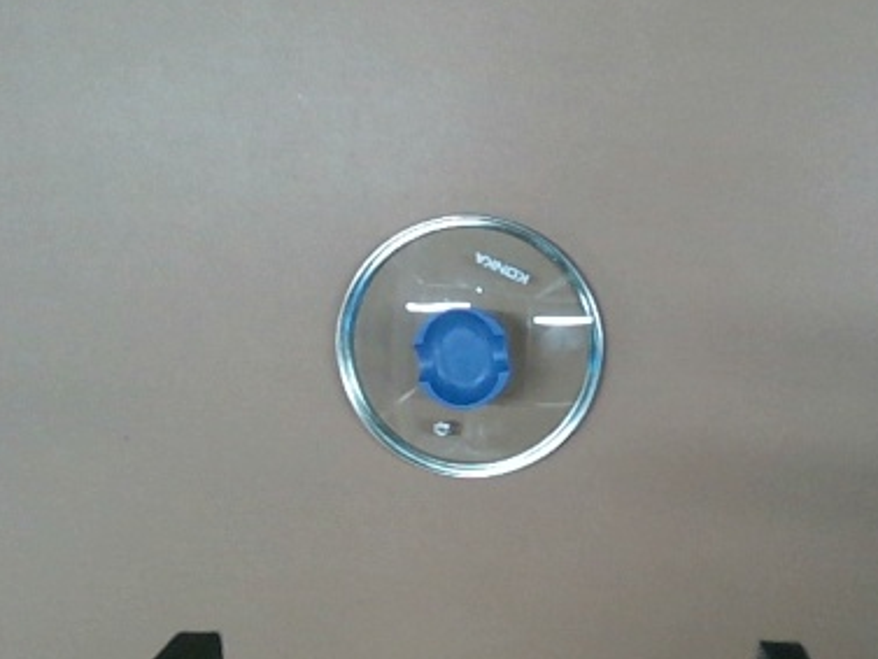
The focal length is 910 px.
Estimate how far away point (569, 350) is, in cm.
59.0
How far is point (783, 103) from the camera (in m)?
0.56
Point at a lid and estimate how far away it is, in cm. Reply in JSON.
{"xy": [471, 324], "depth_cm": 53.4}
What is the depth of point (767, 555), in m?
0.61
